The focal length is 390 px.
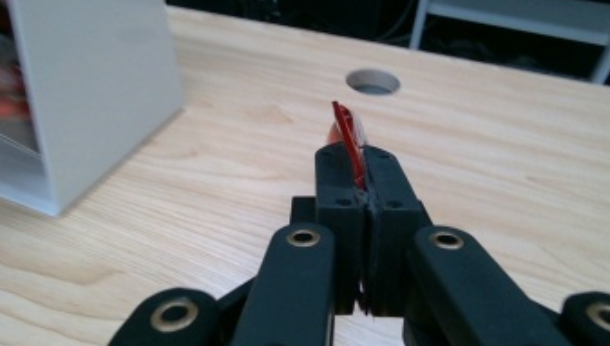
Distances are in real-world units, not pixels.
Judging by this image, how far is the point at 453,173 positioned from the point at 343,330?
0.14m

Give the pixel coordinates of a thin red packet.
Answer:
[348, 136]

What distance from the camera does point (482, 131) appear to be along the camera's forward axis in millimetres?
303

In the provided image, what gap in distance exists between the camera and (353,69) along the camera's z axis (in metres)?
0.37

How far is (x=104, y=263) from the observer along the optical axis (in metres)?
0.21

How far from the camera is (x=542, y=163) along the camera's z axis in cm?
27.5

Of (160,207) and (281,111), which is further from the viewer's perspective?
(281,111)

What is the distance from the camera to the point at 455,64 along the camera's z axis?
388mm

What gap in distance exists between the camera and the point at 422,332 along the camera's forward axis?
0.07 m

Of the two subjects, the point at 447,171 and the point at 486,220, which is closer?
the point at 486,220

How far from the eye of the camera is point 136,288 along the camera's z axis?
19.6 centimetres

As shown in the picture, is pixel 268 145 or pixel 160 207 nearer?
pixel 160 207

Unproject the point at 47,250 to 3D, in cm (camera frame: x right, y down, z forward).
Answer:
(-13.5, 4.1, 21.1)

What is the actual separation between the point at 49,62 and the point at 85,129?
0.04 m

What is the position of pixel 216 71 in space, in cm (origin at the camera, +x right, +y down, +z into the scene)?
(-8.1, -9.3, 36.3)

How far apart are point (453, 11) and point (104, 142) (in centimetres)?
166.3

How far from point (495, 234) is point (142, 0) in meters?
0.26

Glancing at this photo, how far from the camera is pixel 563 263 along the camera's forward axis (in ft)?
0.69
